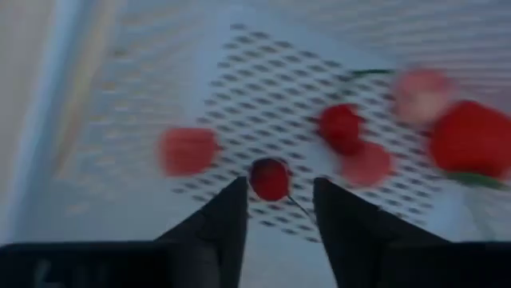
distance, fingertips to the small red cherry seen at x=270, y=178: 0.03 m.
